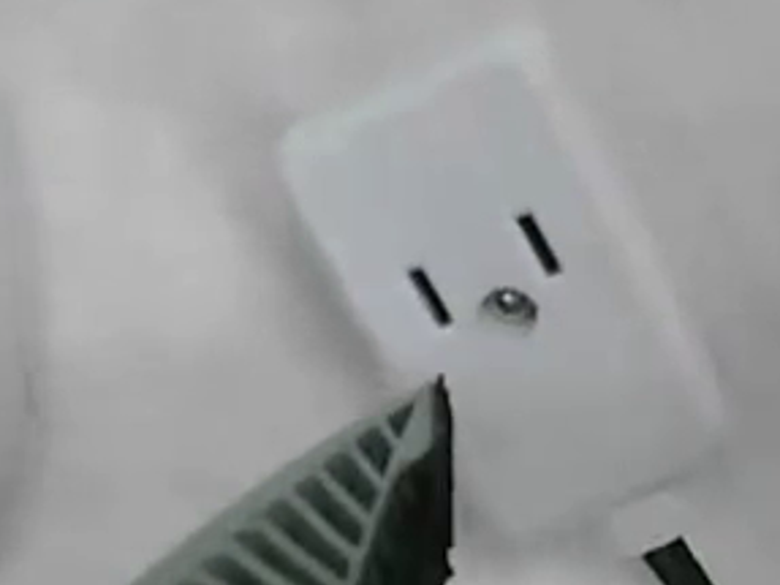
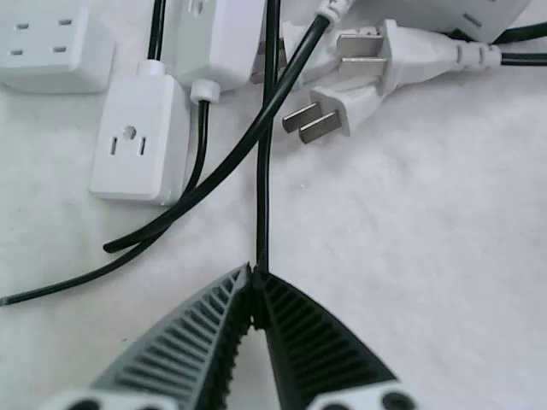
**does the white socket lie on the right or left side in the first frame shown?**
right

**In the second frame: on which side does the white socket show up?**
left

